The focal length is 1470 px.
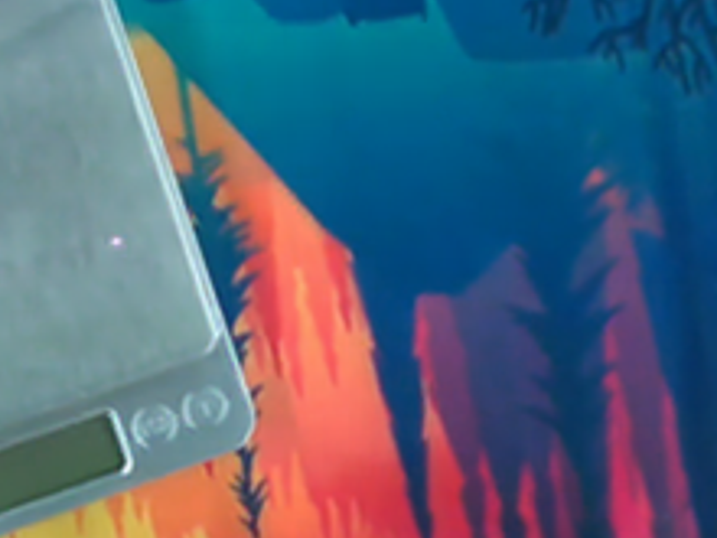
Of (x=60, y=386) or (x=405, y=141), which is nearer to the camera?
(x=60, y=386)

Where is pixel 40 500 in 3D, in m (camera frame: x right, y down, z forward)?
(-0.074, 0.054, 0.335)

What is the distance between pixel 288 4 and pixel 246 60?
0.02 meters

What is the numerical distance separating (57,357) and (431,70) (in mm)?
113

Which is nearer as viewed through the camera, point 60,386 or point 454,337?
point 60,386

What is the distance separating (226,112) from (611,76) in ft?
0.31

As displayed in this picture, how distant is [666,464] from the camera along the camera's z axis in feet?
1.24

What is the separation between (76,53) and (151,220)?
41 millimetres

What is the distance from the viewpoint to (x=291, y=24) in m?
0.35

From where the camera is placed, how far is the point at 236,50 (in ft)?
1.15

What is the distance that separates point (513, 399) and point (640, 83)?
0.271 feet

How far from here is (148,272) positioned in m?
0.33

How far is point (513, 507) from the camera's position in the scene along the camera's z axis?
0.37m

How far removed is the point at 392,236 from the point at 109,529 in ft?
0.32

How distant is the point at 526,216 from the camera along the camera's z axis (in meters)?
0.37

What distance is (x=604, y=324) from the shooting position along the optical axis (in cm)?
37.3

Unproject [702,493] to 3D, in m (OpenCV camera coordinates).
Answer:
(0.085, 0.057, 0.380)

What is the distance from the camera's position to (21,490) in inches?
13.12

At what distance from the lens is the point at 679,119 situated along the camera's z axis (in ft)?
1.23

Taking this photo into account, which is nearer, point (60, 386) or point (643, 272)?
point (60, 386)

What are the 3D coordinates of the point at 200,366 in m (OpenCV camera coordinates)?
(-0.036, 0.023, 0.339)
